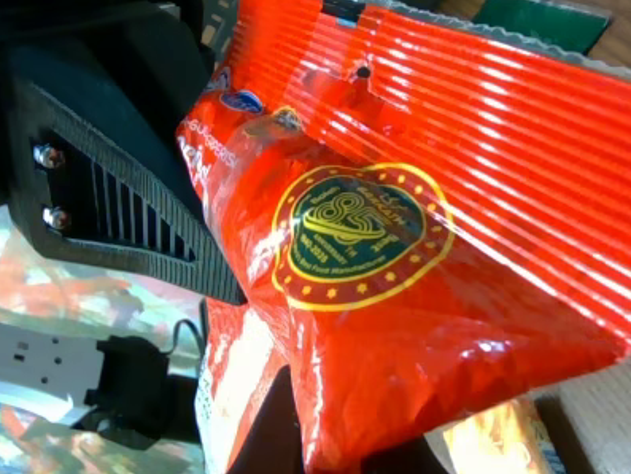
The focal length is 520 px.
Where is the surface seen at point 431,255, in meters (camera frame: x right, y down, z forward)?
(0.015, 0.002, 0.069)

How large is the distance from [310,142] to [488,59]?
0.112 ft

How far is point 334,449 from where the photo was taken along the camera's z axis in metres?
0.065

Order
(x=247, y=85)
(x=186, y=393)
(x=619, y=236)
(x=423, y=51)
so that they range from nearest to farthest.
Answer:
1. (x=619, y=236)
2. (x=423, y=51)
3. (x=247, y=85)
4. (x=186, y=393)

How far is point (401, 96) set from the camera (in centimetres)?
8.4

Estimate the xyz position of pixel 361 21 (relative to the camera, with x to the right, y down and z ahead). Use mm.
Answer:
(8, -39, 93)

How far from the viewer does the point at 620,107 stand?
2.37 inches

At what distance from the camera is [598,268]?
6.1 centimetres

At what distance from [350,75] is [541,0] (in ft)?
1.212

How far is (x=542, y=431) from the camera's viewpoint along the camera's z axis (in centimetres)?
26.9

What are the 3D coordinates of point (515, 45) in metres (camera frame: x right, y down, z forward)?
(0.028, -0.027, 0.071)

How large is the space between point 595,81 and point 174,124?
0.105m

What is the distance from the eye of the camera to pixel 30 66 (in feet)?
0.393

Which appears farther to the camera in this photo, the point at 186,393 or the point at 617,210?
the point at 186,393

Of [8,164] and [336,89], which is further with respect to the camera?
[8,164]

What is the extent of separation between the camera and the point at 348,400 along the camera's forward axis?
6.2cm

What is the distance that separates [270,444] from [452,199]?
4.1 centimetres

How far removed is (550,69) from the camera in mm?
67

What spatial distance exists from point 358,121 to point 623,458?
0.798 ft

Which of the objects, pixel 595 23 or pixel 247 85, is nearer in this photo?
pixel 247 85

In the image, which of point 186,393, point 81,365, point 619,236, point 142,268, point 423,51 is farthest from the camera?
point 186,393

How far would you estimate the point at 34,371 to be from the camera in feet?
1.418

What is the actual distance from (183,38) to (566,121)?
4.53 inches
